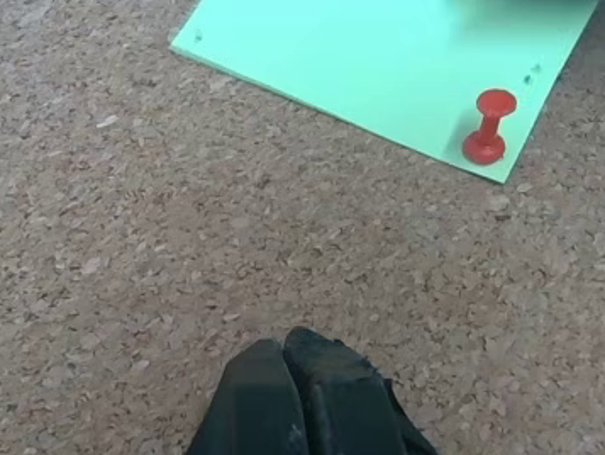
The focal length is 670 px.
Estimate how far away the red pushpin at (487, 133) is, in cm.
12.2
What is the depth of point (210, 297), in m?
0.113
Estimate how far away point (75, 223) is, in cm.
12.1
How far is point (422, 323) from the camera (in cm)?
11.0
